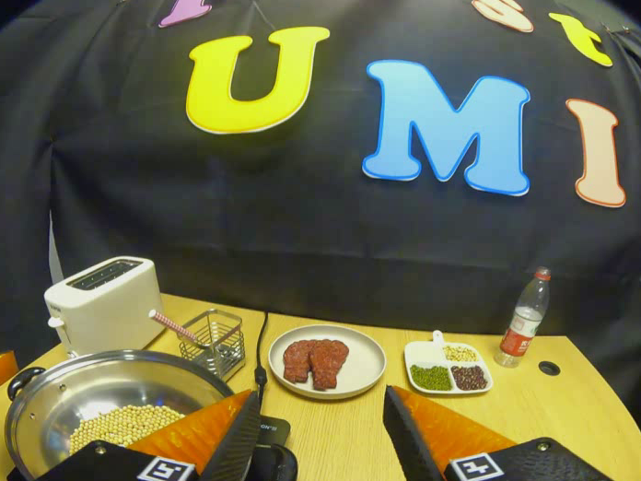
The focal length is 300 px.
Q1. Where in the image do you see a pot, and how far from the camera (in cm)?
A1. (95, 390), 26.3 cm

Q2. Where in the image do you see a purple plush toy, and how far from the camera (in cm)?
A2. Not in view.

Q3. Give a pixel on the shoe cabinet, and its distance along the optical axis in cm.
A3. Not in view.

